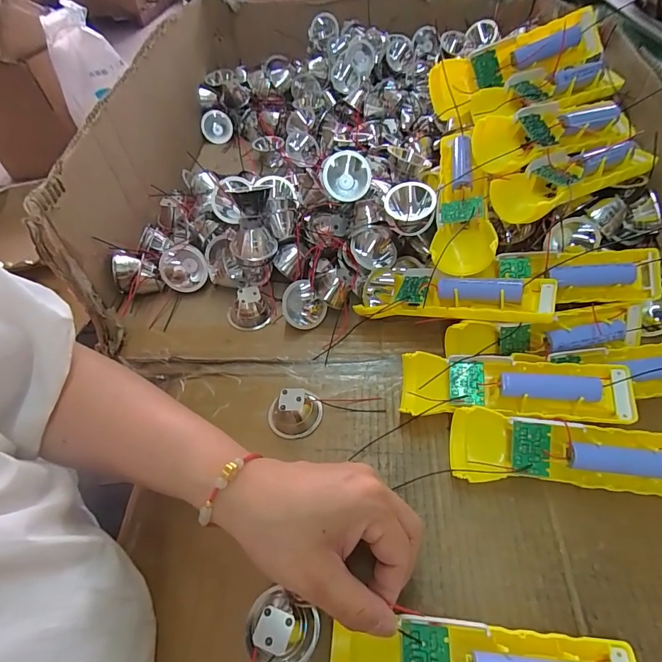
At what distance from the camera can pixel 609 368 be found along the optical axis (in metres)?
0.272

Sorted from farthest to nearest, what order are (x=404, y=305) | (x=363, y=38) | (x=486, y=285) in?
(x=363, y=38)
(x=404, y=305)
(x=486, y=285)

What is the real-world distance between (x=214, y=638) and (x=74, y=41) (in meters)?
1.399

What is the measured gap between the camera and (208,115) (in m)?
0.574

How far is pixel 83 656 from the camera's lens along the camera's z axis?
0.179 m

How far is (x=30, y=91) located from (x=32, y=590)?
143.7cm

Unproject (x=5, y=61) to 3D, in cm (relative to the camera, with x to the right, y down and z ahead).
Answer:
(-84.6, -70.2, 109.7)

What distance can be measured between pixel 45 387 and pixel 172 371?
11.9 cm

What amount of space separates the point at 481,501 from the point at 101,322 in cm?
32.6

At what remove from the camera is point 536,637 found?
209 mm

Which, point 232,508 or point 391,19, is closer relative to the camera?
point 232,508

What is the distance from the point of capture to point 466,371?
0.301 meters

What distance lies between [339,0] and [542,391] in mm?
577

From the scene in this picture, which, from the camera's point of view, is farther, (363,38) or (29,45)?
(29,45)

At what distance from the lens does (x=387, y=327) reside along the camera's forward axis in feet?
1.220

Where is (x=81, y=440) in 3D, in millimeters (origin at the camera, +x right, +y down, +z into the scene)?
(-151, 67, 249)

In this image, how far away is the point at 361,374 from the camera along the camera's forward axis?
1.134ft

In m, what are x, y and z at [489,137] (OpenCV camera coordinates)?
(0.128, -0.156, 0.323)

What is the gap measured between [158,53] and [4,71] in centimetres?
103.6

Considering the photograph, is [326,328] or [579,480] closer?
[579,480]

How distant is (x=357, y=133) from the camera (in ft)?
1.463

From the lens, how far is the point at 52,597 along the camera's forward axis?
0.181m

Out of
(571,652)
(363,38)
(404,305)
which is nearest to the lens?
(571,652)
